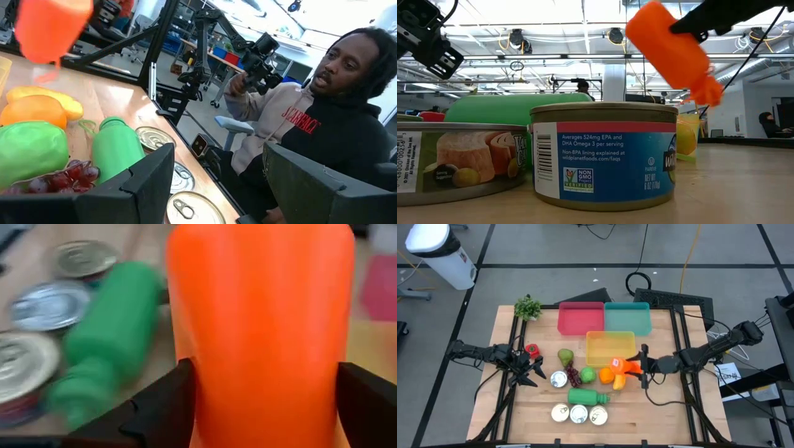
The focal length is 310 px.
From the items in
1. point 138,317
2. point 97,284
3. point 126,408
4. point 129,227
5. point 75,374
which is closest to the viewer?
point 126,408

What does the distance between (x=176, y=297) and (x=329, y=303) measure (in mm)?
50

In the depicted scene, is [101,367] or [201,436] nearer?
[201,436]

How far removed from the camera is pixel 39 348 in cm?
30.5

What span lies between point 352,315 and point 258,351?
0.404m

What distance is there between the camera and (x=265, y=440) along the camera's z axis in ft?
0.301

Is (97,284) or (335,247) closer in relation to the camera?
(335,247)

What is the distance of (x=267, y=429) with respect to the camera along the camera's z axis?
91 mm

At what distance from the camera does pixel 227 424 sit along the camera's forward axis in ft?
0.313

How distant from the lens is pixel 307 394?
0.090m

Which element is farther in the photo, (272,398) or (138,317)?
(138,317)

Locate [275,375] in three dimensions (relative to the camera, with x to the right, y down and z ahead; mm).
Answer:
(23, 12, 89)

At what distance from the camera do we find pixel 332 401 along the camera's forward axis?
95 mm

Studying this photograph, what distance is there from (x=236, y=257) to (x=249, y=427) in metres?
0.051

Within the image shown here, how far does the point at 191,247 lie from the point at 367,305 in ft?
1.400

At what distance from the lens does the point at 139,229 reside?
560mm

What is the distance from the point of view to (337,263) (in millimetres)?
90

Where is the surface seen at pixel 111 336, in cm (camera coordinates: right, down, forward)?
(-7.7, 0.0, 28.4)

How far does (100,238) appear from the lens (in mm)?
526

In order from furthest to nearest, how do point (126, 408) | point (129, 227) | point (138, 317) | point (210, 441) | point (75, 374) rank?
point (129, 227)
point (138, 317)
point (75, 374)
point (210, 441)
point (126, 408)

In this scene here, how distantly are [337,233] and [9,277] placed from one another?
0.463 m

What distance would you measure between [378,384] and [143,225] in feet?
1.830

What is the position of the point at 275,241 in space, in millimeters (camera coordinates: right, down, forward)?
(22, -28, 86)
